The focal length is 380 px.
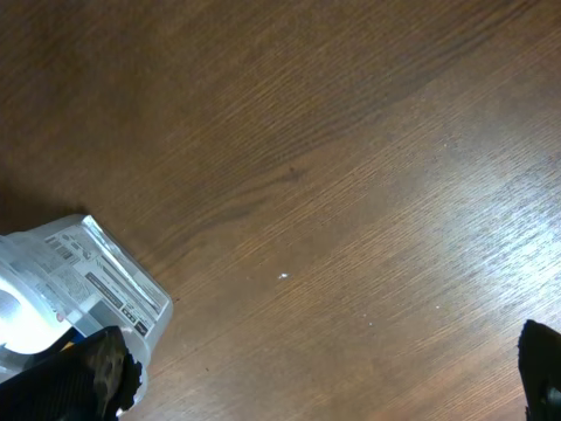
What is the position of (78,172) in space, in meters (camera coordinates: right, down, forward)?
(-0.154, -0.029, 0.303)

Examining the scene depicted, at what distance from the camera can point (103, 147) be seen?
297 millimetres

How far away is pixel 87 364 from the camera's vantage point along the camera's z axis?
0.267 feet

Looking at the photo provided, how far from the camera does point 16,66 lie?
0.933ft

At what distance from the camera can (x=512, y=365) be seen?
0.33 m

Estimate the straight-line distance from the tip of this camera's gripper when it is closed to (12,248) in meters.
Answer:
0.20

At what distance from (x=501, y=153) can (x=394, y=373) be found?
21.1cm

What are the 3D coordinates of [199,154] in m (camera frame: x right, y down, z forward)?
(-0.061, -0.042, 0.294)

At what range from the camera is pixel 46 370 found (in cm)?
7.4

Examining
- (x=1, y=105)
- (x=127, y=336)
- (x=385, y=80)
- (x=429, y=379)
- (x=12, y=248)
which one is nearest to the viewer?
(x=12, y=248)

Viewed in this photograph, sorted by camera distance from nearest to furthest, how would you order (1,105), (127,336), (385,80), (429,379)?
(127,336), (385,80), (1,105), (429,379)

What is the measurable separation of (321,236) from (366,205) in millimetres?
44

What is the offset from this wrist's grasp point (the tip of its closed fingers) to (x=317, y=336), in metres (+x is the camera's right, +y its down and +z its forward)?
(0.026, 0.075, 0.235)

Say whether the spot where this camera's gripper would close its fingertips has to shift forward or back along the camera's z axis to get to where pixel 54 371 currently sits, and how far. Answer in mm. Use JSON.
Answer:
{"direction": "back", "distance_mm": 21}

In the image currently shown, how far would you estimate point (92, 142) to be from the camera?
0.30 m

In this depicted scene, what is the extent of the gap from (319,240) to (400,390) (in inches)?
6.48

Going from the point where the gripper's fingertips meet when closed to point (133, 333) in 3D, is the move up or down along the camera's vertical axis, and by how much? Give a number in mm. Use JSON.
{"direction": "down", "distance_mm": 47}

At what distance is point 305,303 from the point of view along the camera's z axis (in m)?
0.32

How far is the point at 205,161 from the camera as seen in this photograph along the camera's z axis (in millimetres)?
295

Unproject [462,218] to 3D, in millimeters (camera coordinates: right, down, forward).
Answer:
(147, 6, 295)

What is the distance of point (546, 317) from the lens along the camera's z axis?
31.4cm

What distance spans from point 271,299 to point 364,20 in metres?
0.23

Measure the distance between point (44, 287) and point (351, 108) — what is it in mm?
227

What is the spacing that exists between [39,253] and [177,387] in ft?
0.61

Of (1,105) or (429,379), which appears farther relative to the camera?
(429,379)

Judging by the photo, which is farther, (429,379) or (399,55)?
(429,379)
